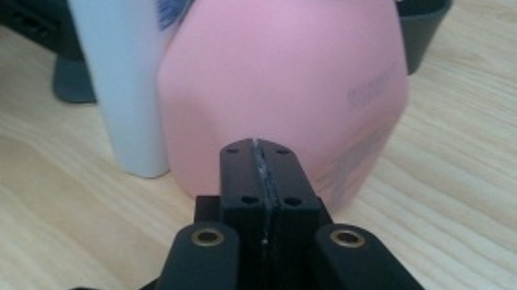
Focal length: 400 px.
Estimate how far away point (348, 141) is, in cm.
11.4
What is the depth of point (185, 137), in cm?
15.1
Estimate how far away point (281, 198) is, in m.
0.08
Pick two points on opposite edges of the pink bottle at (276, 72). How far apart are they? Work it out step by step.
Actual size ≈ 8.2 cm
Opposite edges: (161, 72), (405, 72)
Size in pixels = 405 − 161 = 244 px
